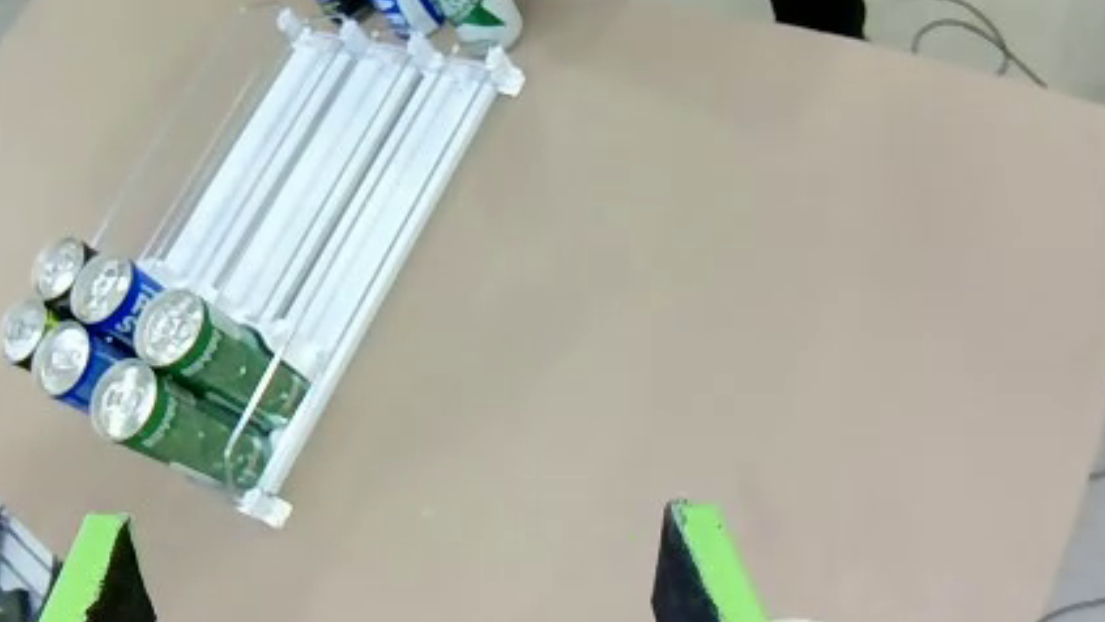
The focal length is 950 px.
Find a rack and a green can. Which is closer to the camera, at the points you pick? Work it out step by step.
Rack: pixel (312, 173), depth ≈ 76.1 cm
Green can: pixel (144, 414), depth ≈ 54.2 cm
Compare the depths: 54.2 < 76.1
Closer to the camera: green can
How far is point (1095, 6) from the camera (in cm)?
142.5
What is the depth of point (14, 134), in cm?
99.9
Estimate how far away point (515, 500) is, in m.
0.573
